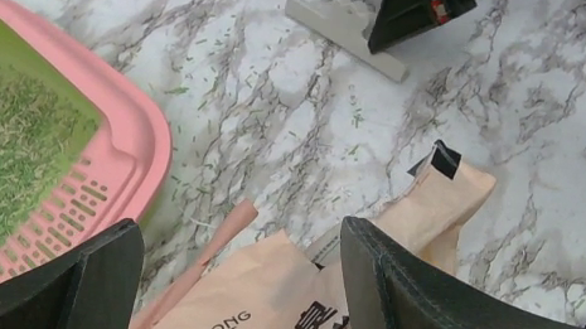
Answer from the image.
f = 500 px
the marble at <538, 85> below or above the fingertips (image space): above
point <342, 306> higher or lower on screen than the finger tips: lower
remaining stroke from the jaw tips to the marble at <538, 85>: 28.4 cm
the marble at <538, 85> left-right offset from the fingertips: 27.7 cm right
